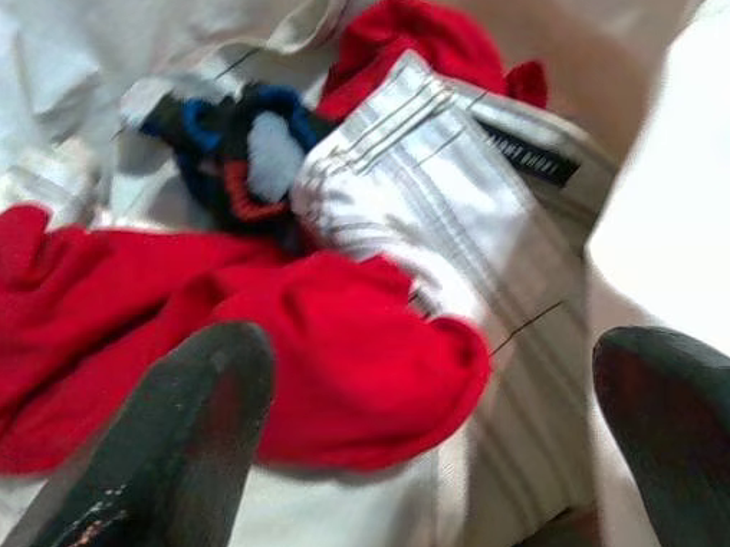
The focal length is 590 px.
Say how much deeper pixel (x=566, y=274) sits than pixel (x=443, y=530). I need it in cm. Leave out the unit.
4.5
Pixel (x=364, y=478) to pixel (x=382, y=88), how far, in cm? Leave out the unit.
13.5
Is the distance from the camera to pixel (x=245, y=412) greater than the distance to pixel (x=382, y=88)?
No.
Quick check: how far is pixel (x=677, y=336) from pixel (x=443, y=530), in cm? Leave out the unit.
10.3
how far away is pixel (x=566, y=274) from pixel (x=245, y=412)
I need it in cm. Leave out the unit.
15.4
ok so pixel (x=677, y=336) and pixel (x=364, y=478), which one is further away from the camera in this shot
pixel (x=364, y=478)
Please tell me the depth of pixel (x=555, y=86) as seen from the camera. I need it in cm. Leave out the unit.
26.7
